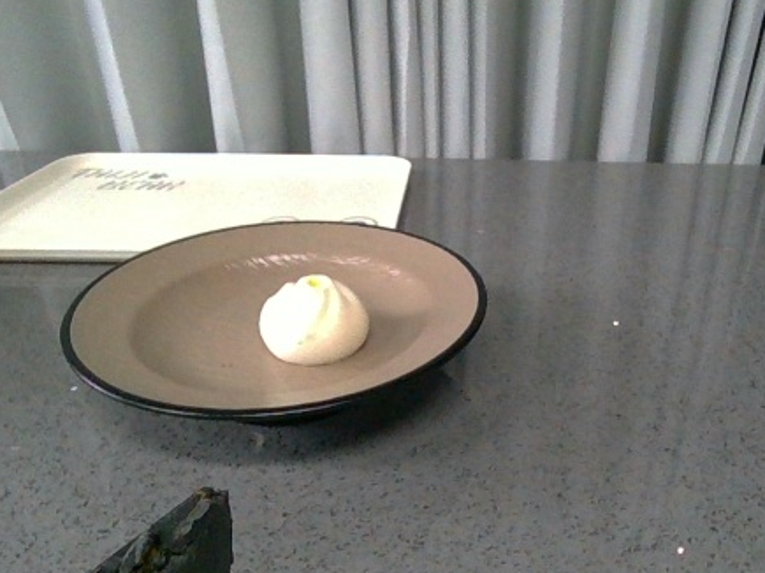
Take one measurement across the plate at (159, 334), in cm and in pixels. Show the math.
Real size ~ 21.3 cm
Edges: (61, 332), (485, 314)
Size in pixels = sqrt((485 - 61)**2 + (332 - 314)**2) = 424 px
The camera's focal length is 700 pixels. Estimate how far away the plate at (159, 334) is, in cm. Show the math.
Distance = focal length * real size / size in pixels = 700 * 21.3 / 424 = 35.2 cm
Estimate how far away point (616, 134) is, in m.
0.790
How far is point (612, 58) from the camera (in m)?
0.760
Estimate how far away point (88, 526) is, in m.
0.299
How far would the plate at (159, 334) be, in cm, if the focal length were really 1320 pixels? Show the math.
Distance = focal length * real size / size in pixels = 1320 * 21.3 / 424 = 66.3 cm
